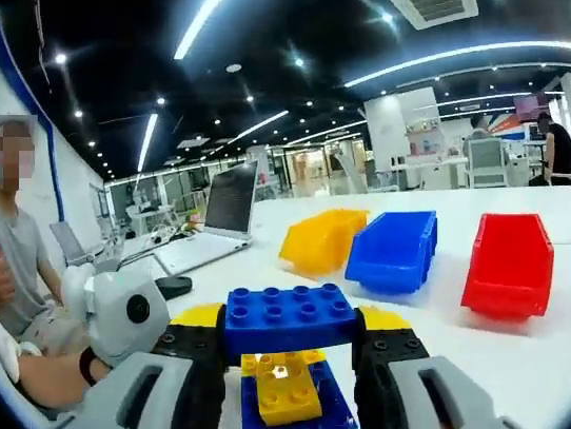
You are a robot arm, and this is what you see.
how far away is the spot at [444, 142] from the camera in this shot
Round it. Reply in plain English. About 274 centimetres from the camera.
Distance of the spot at [205, 277] from camera < 90 centimetres? Return a boolean. True
Of the two, the spot at [240, 136] and the spot at [447, 248], which one is farther back? Reply in plain English. The spot at [240, 136] is the farther one.
how much deeper in the frame is the spot at [170, 118] than the spot at [414, 221]
Round it. Reply in plain English. 338 centimetres more distance.
Find the depth of the spot at [384, 32]. Round it. Reply in plain English. About 198 centimetres.
Can you estimate how far the spot at [170, 118] is from the spot at [205, 277]? Round it. Reply in plain English. approx 442 centimetres
how far away is the spot at [240, 136] from the spot at [447, 248]
Round it. Reply in plain English. approx 537 centimetres
